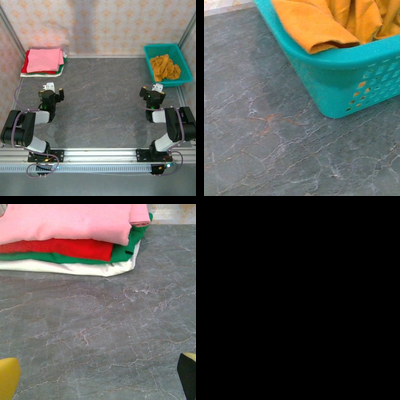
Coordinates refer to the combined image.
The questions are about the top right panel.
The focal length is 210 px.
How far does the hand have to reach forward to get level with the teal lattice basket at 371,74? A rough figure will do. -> Projected onto the approach axis, the distance from the fingertips to the teal lattice basket at 371,74 comes to 64 millimetres.
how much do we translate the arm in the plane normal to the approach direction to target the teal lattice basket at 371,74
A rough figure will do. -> The gripper is lined up with the teal lattice basket at 371,74 once it moves 46 millimetres right and 17 millimetres up.
